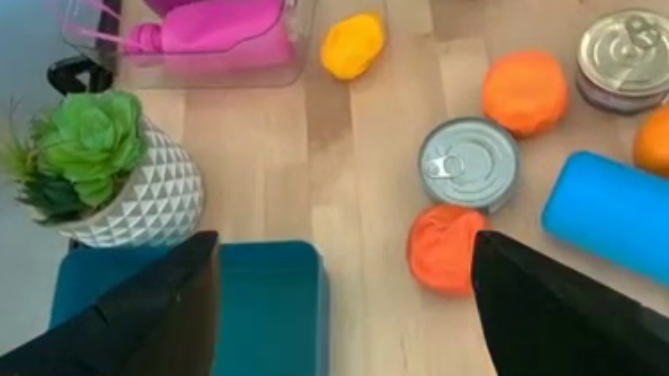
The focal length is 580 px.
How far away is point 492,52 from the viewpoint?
1.970 feet

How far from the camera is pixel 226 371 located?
537 millimetres

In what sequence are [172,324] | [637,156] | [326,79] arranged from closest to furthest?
[172,324] → [637,156] → [326,79]

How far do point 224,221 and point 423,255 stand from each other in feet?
0.714

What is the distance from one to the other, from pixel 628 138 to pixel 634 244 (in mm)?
130

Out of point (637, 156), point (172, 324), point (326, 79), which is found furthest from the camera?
point (326, 79)

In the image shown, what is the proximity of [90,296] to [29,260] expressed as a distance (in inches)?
50.85

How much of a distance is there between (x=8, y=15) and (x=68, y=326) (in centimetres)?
239.3

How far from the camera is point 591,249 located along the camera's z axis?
0.475 metres

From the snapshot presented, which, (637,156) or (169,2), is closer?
(637,156)

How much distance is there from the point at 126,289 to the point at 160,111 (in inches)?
24.46

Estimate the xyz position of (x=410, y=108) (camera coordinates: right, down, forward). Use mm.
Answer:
(76, -82, 597)

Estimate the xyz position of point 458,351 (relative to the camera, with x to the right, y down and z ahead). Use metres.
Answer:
(0.103, 0.137, 0.505)

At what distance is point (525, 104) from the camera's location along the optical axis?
51.7 centimetres

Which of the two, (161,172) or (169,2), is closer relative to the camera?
(161,172)

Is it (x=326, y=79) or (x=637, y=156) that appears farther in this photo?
(x=326, y=79)

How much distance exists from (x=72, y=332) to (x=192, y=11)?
1.977ft

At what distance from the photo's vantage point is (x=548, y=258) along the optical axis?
0.094m

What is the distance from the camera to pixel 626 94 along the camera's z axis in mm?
515

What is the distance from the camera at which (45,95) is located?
185.9 centimetres

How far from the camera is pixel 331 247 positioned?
1.842 feet

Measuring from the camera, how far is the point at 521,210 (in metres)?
0.536

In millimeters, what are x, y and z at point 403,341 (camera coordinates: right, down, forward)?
(58, 132, 517)
